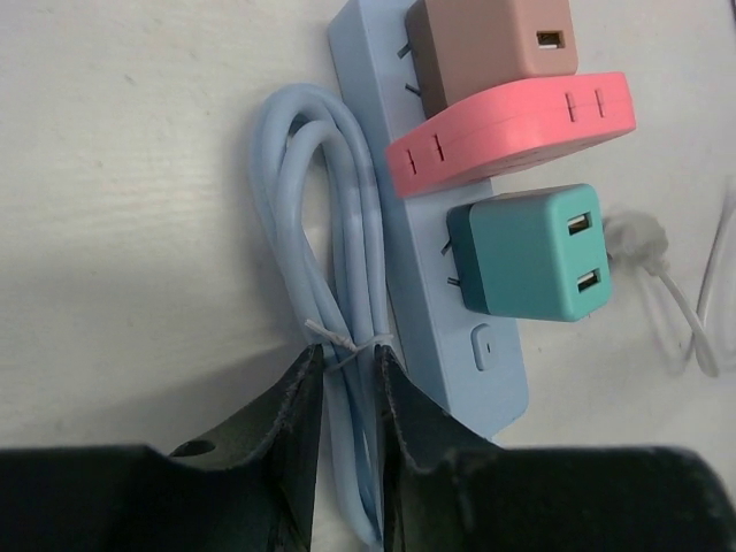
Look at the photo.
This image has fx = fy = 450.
Operator: Which is at less depth: pixel (362, 524) or the pink plug at (512, 127)?
Robot: The pink plug at (512, 127)
Operator: checking depth order, pixel (2, 306) or the light blue power strip at (428, 301) nearer the camera?
Robot: Pixel (2, 306)
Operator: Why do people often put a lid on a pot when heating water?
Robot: A lid traps heat and steam, so the water boils sooner and less energy is wasted.
Operator: How far does the light blue power strip at (428, 301) sit from the brown plug at (488, 46)?
Robot: Approximately 8cm
Operator: how much farther is the teal USB plug at (529, 253) compared to pixel (659, 514)
Robot: Approximately 11cm
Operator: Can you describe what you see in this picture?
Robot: A light blue power strip with brown, pink and teal adapters along it lies on a pale surface beside its bundled cord, with my dark gripper fingers at the bottom and a whitish object with a thin cable off to the right.
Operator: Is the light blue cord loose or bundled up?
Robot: The light blue cord is looped into a bundle and held with a tie.
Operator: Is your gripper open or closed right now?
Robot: My gripper looks nearly closed, with its two fingers close together around part of the cord bundle.
